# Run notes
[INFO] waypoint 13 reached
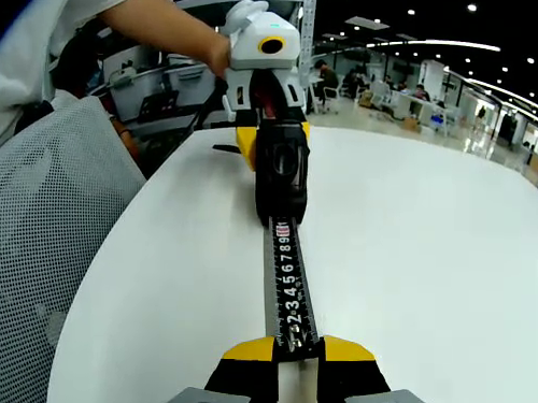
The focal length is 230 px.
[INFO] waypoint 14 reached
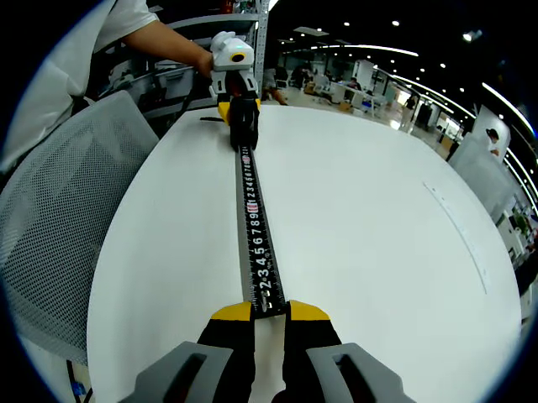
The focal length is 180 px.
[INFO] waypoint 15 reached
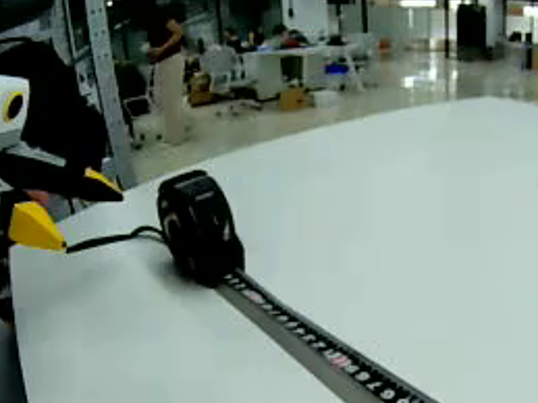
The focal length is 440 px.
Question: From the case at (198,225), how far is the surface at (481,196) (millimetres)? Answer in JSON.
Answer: {"answer_mm": 299}

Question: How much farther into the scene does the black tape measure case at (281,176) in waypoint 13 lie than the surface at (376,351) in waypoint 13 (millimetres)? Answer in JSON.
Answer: {"answer_mm": 89}

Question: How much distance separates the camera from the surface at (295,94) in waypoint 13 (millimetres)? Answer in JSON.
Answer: {"answer_mm": 265}

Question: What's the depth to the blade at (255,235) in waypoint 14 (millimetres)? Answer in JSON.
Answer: {"answer_mm": 161}

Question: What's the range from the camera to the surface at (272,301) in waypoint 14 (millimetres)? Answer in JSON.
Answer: {"answer_mm": 113}

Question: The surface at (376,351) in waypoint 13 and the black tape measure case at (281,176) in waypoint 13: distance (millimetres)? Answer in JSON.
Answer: {"answer_mm": 157}

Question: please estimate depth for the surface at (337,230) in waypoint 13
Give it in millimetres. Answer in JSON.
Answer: {"answer_mm": 215}

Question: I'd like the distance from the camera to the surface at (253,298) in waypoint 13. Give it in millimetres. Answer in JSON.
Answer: {"answer_mm": 154}

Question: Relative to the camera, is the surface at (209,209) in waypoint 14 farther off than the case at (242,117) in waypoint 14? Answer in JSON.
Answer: {"answer": false}

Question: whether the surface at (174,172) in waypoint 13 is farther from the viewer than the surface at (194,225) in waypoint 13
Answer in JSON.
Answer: {"answer": true}

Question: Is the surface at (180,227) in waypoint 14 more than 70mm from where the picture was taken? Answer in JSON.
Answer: {"answer": true}

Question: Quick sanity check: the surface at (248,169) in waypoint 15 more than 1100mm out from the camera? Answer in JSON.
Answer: {"answer": false}

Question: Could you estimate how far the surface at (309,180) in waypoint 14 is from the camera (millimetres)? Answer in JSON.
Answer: {"answer_mm": 245}

